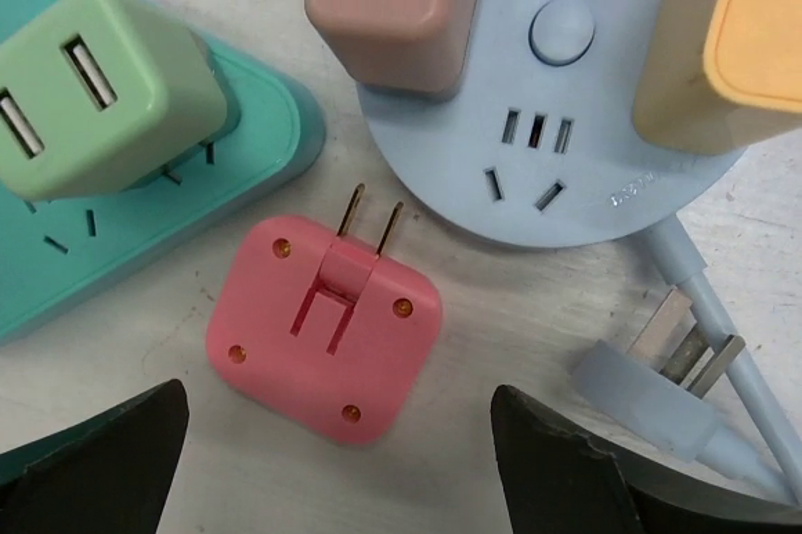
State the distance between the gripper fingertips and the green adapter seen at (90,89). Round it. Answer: Roughly 0.09 m.
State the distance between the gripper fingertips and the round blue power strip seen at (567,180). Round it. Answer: Roughly 0.08 m.
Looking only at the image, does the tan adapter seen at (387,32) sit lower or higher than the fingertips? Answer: Higher.
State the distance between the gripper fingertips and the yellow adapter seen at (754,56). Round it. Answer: Roughly 0.11 m.
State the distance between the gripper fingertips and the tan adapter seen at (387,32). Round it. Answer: Roughly 0.09 m.
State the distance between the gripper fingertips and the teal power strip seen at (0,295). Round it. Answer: Roughly 0.11 m.
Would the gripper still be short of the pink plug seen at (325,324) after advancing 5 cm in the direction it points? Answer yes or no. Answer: No.
